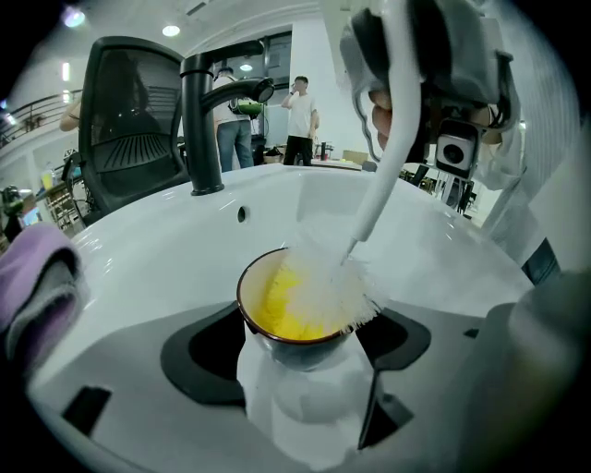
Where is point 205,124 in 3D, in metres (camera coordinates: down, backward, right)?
(-0.128, -0.120, -0.107)

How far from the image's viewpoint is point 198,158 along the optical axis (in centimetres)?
13.6

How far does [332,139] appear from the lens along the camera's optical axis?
2.82 m

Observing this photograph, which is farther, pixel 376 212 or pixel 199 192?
pixel 199 192

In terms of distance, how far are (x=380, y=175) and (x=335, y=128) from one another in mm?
3629

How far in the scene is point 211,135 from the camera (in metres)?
0.13

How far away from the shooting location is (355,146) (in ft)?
9.21

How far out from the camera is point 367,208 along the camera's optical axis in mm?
68

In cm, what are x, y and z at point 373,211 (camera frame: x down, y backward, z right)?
(-1.2, -6.7, 4.0)

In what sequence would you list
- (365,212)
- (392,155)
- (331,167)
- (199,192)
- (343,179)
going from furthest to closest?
(331,167), (343,179), (199,192), (365,212), (392,155)

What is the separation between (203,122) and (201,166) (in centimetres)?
5.4

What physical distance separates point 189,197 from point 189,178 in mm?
611

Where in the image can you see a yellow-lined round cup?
(276, 304)

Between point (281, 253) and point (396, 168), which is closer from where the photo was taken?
point (396, 168)

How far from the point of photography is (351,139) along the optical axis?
8.969 feet

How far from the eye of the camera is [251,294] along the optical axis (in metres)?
0.09

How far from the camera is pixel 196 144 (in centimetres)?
12.7

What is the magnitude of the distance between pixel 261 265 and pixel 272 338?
0.177 feet
